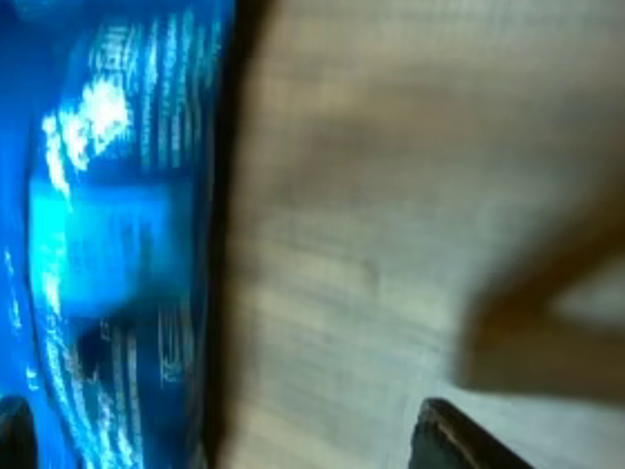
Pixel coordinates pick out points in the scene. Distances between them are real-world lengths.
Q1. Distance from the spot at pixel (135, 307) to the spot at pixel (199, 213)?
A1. 1.5 centimeters

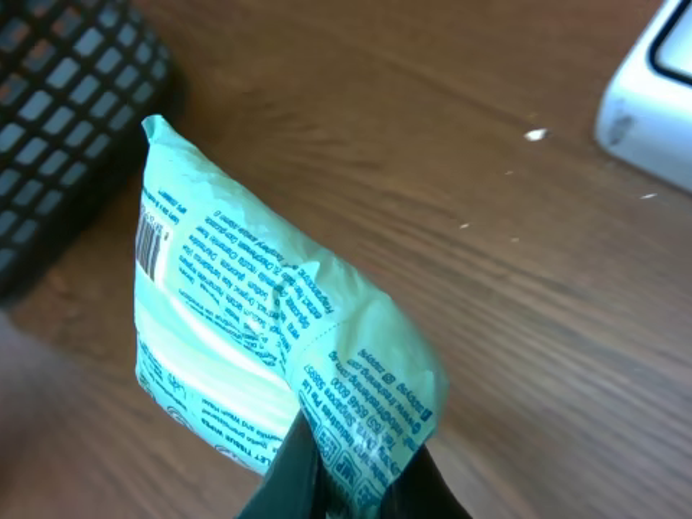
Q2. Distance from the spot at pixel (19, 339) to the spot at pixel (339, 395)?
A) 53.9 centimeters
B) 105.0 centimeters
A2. A)

